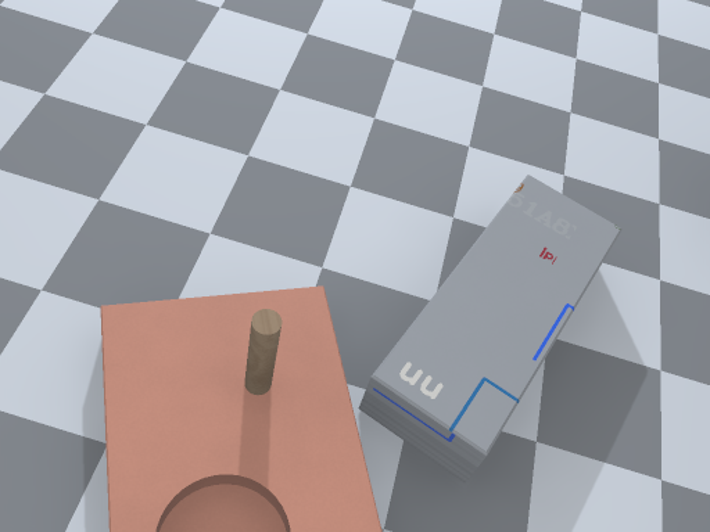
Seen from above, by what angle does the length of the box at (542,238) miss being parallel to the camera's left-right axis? approx. 56°
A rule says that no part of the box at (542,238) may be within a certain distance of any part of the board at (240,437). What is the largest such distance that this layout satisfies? approx. 0.005 meters
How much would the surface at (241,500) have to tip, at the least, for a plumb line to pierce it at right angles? approx. 0°
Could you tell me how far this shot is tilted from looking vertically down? approx. 38°
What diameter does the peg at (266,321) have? approx. 0.008 meters
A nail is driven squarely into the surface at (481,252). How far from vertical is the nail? approx. 1°
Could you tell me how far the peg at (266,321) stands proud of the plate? approx. 0.036 meters
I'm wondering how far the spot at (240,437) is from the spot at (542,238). approx. 0.131 meters
